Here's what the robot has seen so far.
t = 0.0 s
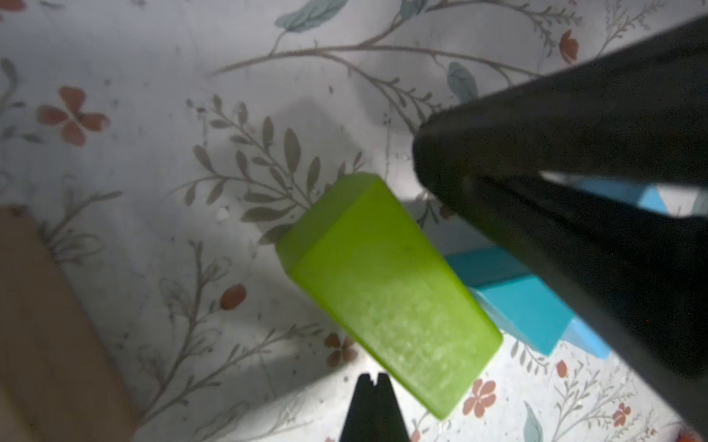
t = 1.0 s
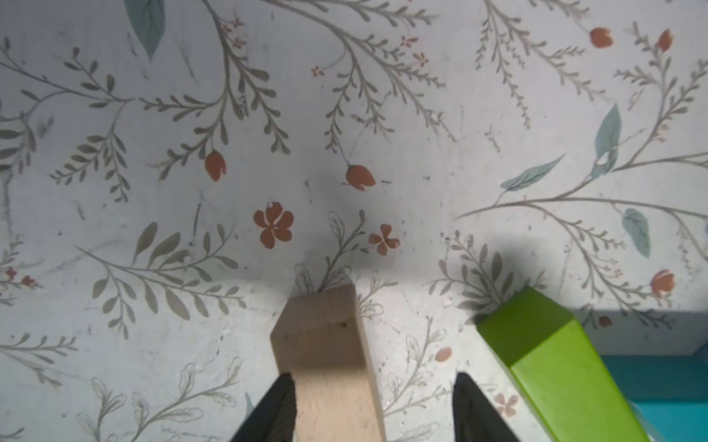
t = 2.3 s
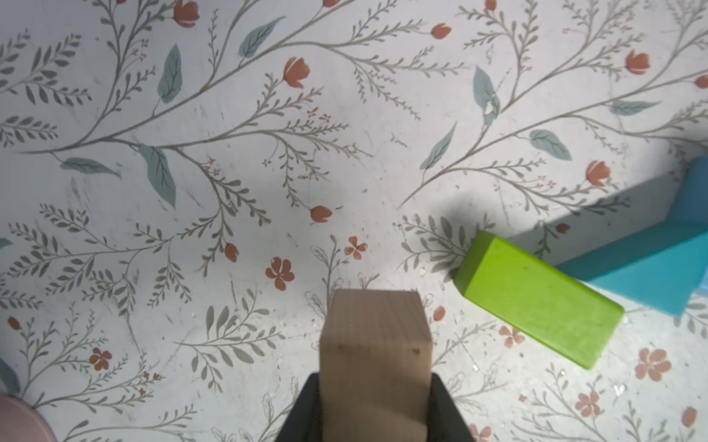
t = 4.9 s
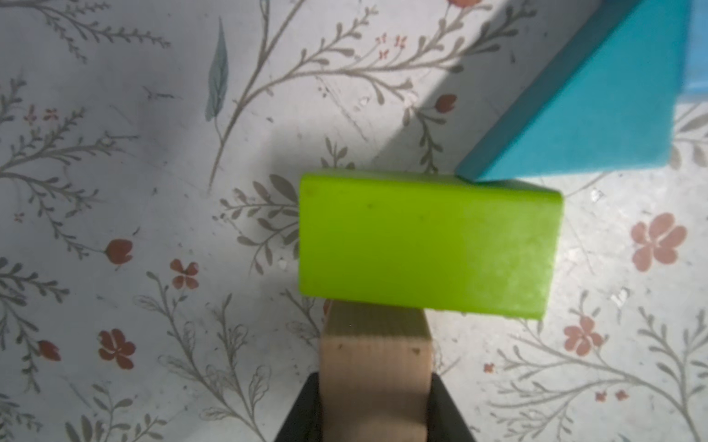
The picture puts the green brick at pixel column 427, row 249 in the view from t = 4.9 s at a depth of 2.7 inches.
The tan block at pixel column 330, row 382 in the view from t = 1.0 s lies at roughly 4.1 inches from the camera.
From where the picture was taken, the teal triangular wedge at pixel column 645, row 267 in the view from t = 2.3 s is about 4.7 inches away.
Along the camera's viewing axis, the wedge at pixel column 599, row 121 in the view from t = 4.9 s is 2.4 inches out.
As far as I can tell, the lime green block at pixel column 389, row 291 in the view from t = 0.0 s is 2.8 inches from the camera.
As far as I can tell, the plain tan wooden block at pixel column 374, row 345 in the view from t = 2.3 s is 3.1 inches from the camera.
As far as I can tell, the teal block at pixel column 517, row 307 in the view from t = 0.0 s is 3.4 inches from the camera.
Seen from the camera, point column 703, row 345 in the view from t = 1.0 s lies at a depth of 5.3 inches.
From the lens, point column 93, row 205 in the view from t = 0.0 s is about 3.0 inches away.
